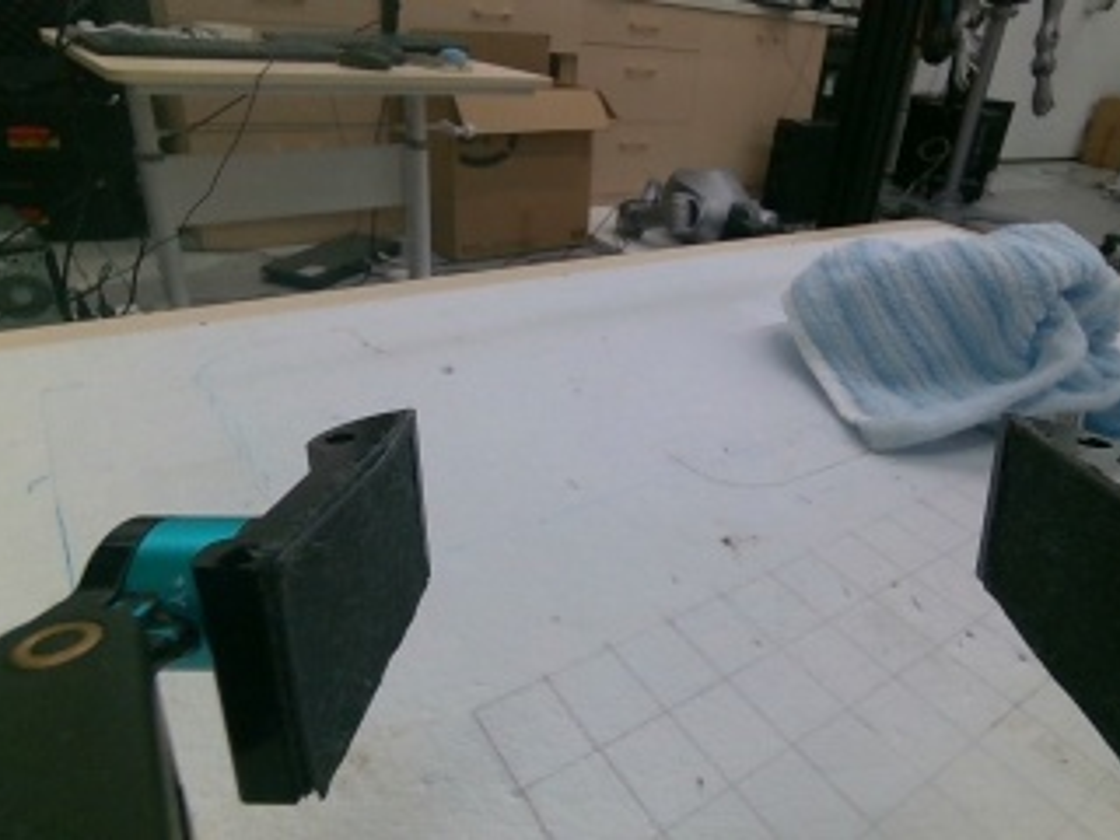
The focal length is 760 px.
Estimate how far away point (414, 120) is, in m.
1.716
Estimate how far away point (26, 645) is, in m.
0.061
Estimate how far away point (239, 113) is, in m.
1.772
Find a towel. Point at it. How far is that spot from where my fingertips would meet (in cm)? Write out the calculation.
Where the fingertips would meet: pixel (699, 462), depth ~ 11.2 cm
Towel: pixel (957, 330), depth ~ 32.6 cm
Forward = object depth - fingertip depth = 32.6 - 11.2 = 21.4 cm
Right of the fingertips ~ 13.2 cm
Down from the fingertips ~ -4.4 cm
Distance = sqrt(forward**2 + right**2 + down**2) = sqrt(21.4**2 + 13.2**2 + (-4.4)**2) = 25.5 cm
